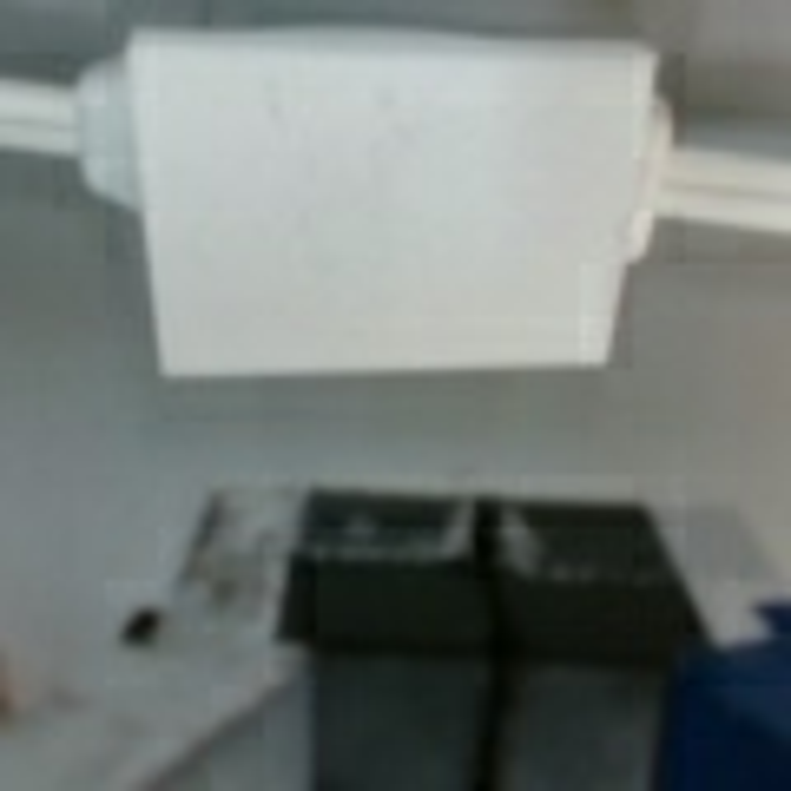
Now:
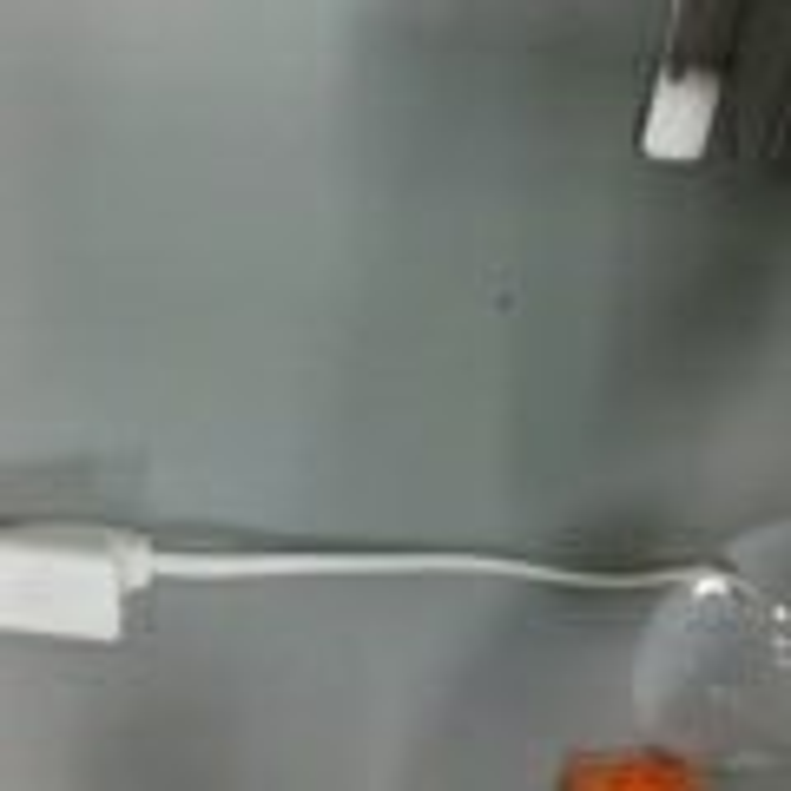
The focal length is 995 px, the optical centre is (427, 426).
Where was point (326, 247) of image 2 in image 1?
out of view
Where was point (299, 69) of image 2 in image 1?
out of view
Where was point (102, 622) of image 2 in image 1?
[525, 294]
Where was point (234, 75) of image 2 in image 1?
out of view
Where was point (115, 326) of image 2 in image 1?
out of view
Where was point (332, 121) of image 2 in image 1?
out of view
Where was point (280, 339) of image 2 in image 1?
out of view
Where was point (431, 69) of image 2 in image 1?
out of view
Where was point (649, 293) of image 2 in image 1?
out of view
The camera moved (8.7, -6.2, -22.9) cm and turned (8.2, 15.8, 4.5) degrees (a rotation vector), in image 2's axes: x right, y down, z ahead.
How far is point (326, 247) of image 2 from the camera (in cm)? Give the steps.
In image 1: out of view, so can't triangulate
Depth by eye ≈ 31.4 cm
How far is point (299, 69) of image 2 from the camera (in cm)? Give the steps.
In image 1: out of view, so can't triangulate
Depth by eye ≈ 29.2 cm
